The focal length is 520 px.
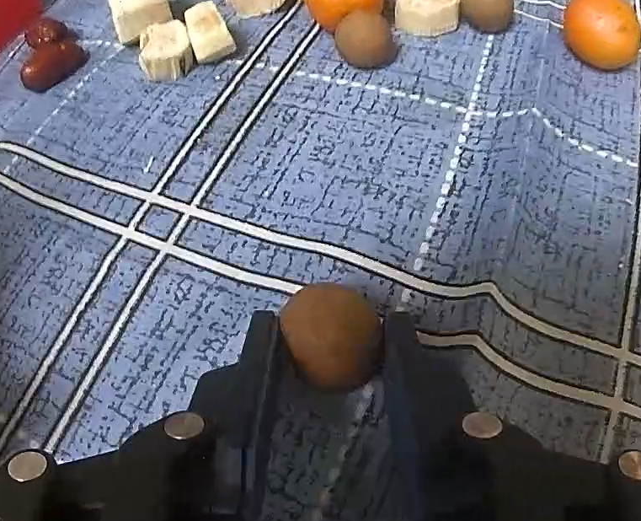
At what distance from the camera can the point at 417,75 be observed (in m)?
0.179

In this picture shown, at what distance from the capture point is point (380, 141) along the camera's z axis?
0.540 ft

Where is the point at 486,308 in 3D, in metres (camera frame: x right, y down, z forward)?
(0.043, 0.013, 0.131)

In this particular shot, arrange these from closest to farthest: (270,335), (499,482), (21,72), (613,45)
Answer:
1. (499,482)
2. (270,335)
3. (613,45)
4. (21,72)

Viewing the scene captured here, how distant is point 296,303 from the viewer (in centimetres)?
11.5

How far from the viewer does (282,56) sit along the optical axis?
0.631 feet

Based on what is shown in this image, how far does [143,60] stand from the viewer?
0.611 ft

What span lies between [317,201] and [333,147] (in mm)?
22

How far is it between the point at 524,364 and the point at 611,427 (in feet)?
0.094

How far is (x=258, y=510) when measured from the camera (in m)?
0.074

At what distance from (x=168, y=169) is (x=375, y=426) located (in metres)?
0.107

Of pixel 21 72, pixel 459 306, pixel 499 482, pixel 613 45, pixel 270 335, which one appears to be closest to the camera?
pixel 499 482

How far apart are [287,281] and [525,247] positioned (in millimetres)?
67

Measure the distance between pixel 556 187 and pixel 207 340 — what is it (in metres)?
0.112

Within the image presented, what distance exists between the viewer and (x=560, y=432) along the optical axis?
112 mm

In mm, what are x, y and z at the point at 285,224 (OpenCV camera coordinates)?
(-10, -10, 152)

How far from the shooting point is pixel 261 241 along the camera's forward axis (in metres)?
0.149

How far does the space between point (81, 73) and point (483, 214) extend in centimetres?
17.8

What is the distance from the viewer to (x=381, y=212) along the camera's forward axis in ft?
0.493

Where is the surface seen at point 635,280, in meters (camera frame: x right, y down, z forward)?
(0.090, 0.008, 0.129)

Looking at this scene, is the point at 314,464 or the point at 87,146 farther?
the point at 87,146

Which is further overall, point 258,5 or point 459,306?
point 258,5

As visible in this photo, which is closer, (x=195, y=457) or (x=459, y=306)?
(x=195, y=457)
